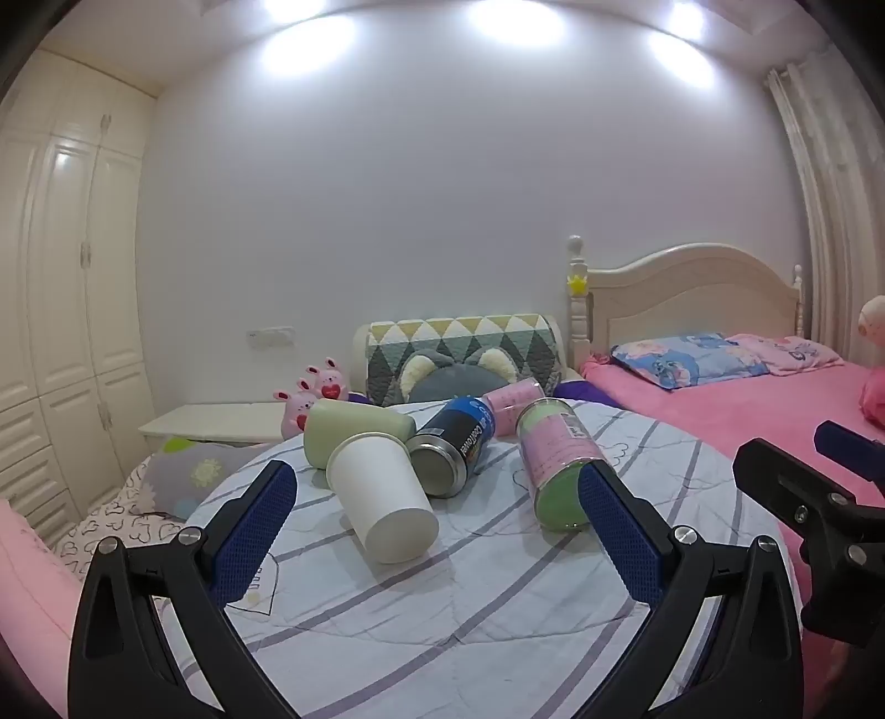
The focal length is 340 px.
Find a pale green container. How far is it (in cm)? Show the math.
Pixel: (333, 420)
Opposite edges: (304, 439), (394, 410)
Size in the image = √((394 − 304)² + (439 − 410)²) = 95 px
True size ≈ 9.7 cm
Distance = focal length × true size ÷ size in the image = 340 × 9.7 ÷ 95 = 34.7 cm
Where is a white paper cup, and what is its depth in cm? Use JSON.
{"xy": [370, 473], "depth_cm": 23.0}
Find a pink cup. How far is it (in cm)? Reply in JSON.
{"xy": [508, 400], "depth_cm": 40.0}
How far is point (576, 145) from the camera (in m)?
1.132
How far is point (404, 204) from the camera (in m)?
1.232
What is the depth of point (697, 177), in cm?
110.3
